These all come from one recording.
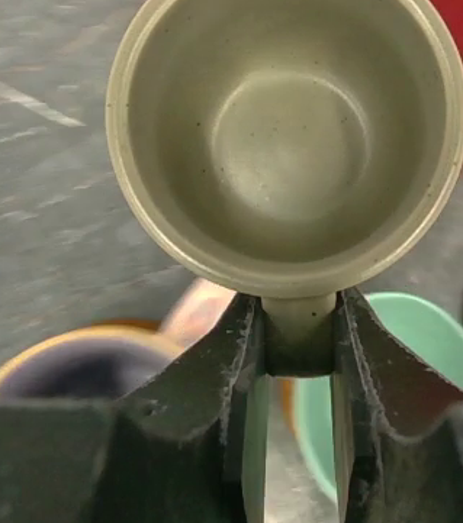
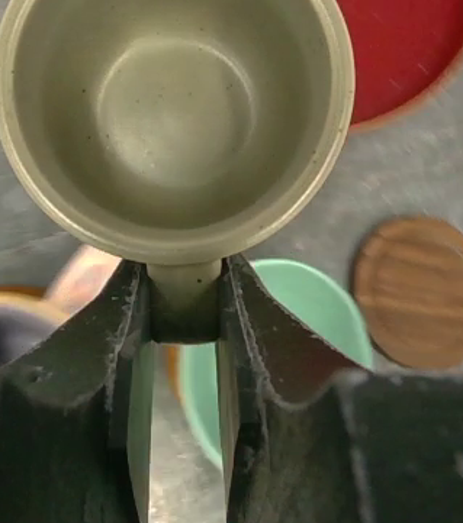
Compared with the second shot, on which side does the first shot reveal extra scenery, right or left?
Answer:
left
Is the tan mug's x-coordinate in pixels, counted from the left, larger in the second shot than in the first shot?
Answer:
no
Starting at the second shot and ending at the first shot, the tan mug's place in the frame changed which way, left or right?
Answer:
right
